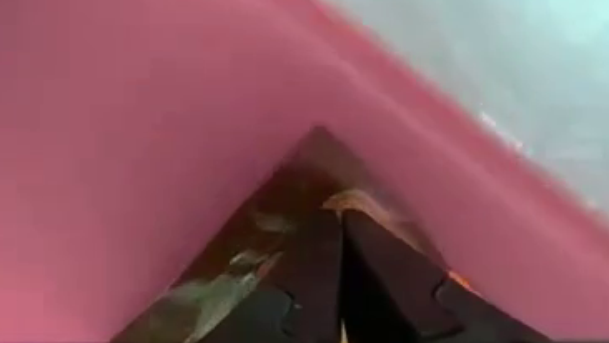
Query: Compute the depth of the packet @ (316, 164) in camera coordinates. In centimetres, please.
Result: Its depth is about 12.3 cm.
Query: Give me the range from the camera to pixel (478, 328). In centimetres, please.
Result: I'd estimate 6.3 cm.
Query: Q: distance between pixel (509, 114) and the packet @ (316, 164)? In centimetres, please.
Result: The distance is about 4.3 cm.
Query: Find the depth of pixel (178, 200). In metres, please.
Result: I'd say 0.130 m.
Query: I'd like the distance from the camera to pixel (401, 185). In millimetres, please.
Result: I'd say 122 mm.
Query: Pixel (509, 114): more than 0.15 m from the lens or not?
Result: no
